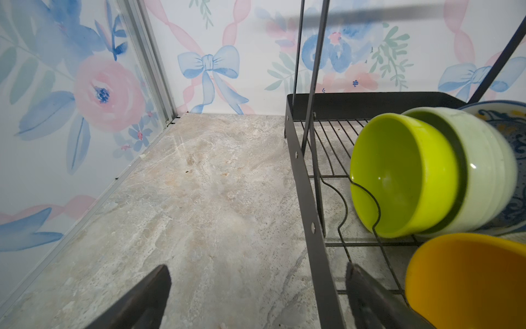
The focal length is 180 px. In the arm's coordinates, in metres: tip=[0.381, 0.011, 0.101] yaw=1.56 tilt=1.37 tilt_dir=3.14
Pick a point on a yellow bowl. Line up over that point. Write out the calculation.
Yellow bowl: pixel (466, 270)
Going straight down, the gripper lands at: (263, 323)
Error right in the picture ~ 0.123 m
Error up in the picture ~ 0.006 m
Picture right, in the arm's axes = (cos(yaw), sin(yaw)) = (cos(1.56), sin(1.56)) = (0.011, 1.000)
Picture up, in the arm's axes = (-sin(yaw), cos(yaw)) = (-1.000, 0.011)
Move = error right * picture right + error up * picture up = 0.123 * (0.011, 1.000) + 0.006 * (-1.000, 0.011) = (-0.005, 0.123) m
Target = tip + move = (0.381, 0.011) + (-0.005, 0.123) = (0.376, 0.134) m
Length of the move = sqrt((-0.005)**2 + 0.123**2) = 0.123 m
Lined up before moving (within 0.02 m)? 0.123 >= 0.02, so no
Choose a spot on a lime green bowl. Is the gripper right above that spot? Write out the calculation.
Lime green bowl: pixel (404, 163)
Going straight down, the gripper lands at: (263, 323)
Error right in the picture ~ 0.144 m
Error up in the picture ~ 0.101 m
Picture right, in the arm's axes = (cos(yaw), sin(yaw)) = (cos(1.56), sin(1.56)) = (0.011, 1.000)
Picture up, in the arm's axes = (-sin(yaw), cos(yaw)) = (-1.000, 0.011)
Move = error right * picture right + error up * picture up = 0.144 * (0.011, 1.000) + 0.101 * (-1.000, 0.011) = (-0.099, 0.145) m
Target = tip + move = (0.381, 0.011) + (-0.099, 0.145) = (0.282, 0.156) m
Length of the move = sqrt((-0.099)**2 + 0.145**2) = 0.176 m
Lined up (within 0.02 m)? 0.176 >= 0.02, so no
